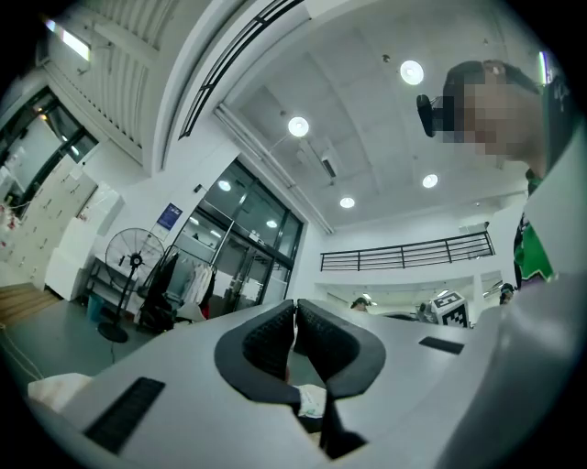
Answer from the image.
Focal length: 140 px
Which sits in front relative to the camera, the point at (261, 292) or the point at (302, 260)? Answer: point at (261, 292)
How much distance separates the camera from the point at (293, 161)? I need it in cm. Answer: 499
Is the point at (315, 198) nearer to the point the photo was taken from than the point at (340, 274)? Answer: No.
